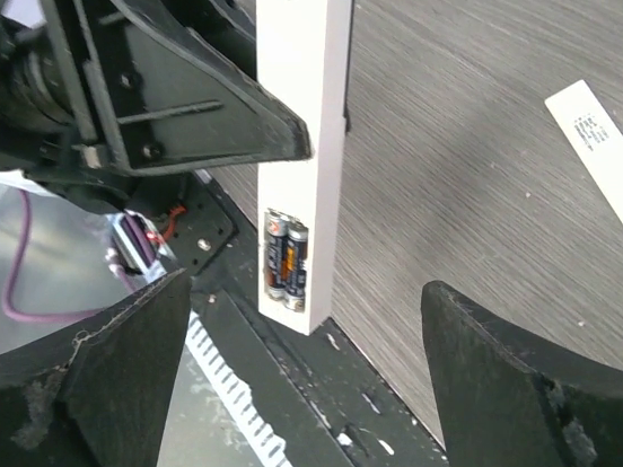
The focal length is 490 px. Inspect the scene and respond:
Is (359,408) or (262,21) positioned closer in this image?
(262,21)

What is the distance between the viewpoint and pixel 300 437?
0.394 metres

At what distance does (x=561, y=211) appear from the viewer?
337 millimetres

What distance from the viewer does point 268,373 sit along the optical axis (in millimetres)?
420

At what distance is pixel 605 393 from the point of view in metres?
0.061

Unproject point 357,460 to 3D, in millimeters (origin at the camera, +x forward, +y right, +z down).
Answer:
(371, 35, 174)

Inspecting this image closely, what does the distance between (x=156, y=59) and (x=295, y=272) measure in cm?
10.4

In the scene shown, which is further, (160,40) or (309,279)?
(309,279)

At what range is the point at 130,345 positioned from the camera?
10.4cm

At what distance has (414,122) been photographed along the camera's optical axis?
15.87 inches

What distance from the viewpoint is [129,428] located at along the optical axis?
0.341 feet

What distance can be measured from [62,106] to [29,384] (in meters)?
0.212

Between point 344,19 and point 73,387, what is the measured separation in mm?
143

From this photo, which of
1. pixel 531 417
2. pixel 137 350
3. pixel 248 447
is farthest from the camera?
pixel 248 447

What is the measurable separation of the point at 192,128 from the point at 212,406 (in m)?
0.318

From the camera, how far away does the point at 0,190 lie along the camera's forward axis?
68.0 cm

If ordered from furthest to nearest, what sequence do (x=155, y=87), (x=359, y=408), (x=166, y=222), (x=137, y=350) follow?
1. (x=166, y=222)
2. (x=359, y=408)
3. (x=155, y=87)
4. (x=137, y=350)

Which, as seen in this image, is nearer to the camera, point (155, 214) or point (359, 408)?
point (359, 408)

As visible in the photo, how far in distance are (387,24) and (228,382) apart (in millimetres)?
351

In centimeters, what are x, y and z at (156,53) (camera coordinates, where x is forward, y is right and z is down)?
(19.3, -6.2, -7.2)

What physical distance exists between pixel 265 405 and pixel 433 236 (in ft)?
0.657

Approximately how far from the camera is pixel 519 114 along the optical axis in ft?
1.192

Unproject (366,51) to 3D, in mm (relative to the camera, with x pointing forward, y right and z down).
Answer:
(439, 49, -165)
